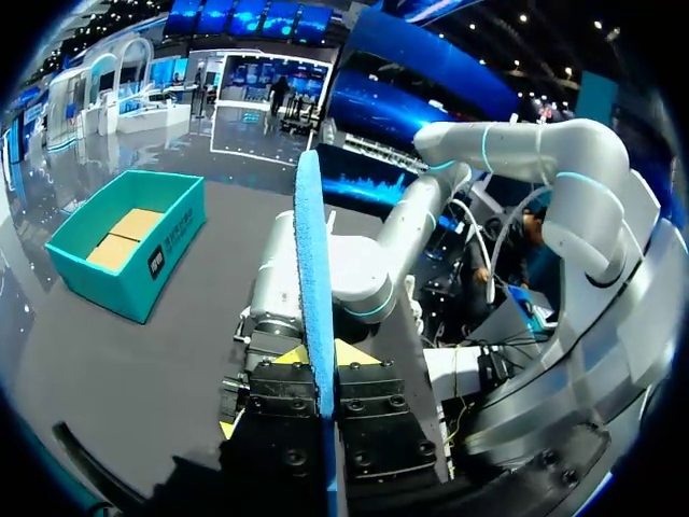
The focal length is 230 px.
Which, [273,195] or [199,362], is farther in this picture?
[273,195]

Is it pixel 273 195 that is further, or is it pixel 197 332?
pixel 273 195

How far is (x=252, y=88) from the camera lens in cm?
407.8

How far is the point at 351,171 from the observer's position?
2.130m

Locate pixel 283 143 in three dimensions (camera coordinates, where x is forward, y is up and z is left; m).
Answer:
(4.237, 2.370, 1.114)

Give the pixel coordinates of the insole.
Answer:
(313, 260)

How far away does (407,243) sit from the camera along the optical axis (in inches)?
15.65

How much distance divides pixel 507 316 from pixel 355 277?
39.66 inches

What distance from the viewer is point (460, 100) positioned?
1.565 m

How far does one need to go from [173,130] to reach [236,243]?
511.3 cm

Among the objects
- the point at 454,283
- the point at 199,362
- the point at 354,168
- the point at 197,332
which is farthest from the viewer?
the point at 354,168

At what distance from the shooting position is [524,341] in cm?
69.0

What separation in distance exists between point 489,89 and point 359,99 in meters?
1.339

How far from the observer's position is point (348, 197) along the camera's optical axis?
7.407 ft

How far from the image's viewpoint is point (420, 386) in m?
0.409

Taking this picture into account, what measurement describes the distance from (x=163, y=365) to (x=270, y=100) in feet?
18.922

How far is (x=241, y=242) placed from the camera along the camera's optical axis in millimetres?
574

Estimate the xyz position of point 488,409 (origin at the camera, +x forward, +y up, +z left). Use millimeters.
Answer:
(505, -506, -503)
